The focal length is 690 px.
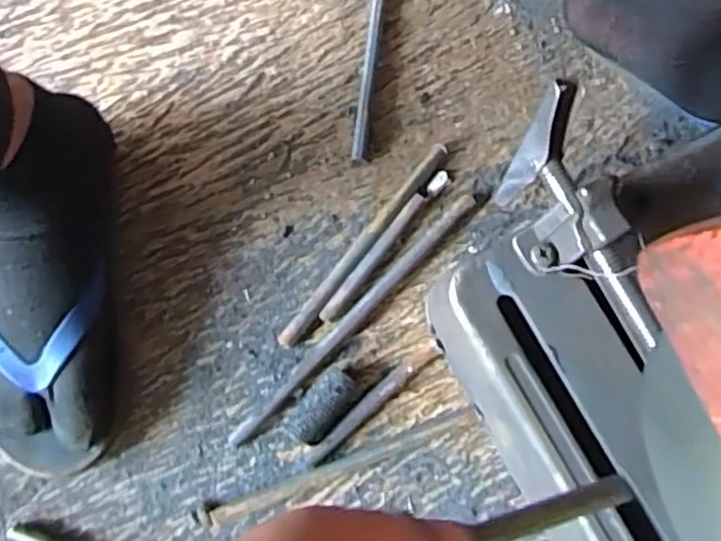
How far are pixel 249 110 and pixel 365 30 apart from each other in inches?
4.55

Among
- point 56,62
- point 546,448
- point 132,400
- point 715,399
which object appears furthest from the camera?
point 56,62

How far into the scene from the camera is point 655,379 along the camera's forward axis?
336mm

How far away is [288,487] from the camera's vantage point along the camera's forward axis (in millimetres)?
472

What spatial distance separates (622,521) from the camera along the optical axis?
0.43m

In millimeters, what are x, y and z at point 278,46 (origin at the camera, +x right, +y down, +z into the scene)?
(-66, -181, 555)

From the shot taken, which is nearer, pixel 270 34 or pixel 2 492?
pixel 2 492

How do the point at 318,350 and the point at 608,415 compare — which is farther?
the point at 318,350

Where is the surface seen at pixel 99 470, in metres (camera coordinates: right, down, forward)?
(-0.181, 0.138, 0.475)

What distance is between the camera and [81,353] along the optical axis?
44.7 cm

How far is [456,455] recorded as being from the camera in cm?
49.7

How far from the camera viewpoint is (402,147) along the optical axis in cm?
54.2

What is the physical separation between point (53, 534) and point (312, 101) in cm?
36.5

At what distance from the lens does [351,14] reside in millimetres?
562

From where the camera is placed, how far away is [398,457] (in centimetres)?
49.5

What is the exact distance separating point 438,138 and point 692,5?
19.4 centimetres

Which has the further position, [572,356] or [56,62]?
[56,62]

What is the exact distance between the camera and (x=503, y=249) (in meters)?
0.46

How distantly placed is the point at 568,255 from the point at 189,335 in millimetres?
270

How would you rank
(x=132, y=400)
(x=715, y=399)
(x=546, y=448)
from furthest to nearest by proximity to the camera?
(x=132, y=400)
(x=546, y=448)
(x=715, y=399)

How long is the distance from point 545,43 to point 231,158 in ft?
0.89

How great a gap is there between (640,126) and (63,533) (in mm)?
527

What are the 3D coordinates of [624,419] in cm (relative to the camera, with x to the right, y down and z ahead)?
(16.8, 9.5, 44.2)
